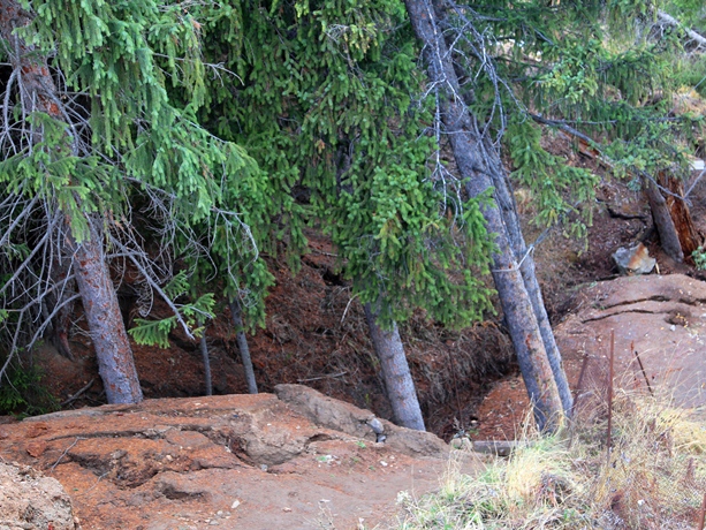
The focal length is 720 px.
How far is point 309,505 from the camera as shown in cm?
564

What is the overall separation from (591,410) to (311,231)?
653 cm

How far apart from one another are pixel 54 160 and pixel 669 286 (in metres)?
11.5

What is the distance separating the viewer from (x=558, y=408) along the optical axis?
29.5 ft

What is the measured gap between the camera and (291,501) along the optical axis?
5.65m

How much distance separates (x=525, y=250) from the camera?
9304 mm

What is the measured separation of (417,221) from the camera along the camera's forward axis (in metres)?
7.35

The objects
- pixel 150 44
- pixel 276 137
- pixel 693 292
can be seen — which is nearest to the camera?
pixel 150 44

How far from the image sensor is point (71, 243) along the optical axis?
23.0 feet

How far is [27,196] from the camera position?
25.3 ft

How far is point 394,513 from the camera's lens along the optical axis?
558 centimetres

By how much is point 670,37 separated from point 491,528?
242 inches

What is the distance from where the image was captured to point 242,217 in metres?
7.56

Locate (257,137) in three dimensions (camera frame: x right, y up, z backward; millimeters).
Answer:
(-1025, 1366, -7778)

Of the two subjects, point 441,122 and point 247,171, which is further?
point 441,122

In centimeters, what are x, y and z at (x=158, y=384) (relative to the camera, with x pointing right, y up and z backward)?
(-267, -164, -998)

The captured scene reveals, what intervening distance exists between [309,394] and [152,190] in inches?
107

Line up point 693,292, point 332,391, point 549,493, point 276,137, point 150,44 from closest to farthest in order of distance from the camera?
point 549,493 < point 150,44 < point 276,137 < point 332,391 < point 693,292

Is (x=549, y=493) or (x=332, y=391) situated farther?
(x=332, y=391)

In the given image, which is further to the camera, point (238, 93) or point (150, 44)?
point (238, 93)

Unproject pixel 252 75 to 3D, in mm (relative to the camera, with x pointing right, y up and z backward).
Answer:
(-1042, 1972, -7544)

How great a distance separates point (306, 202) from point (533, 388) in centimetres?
370

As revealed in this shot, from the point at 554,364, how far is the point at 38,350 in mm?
6586
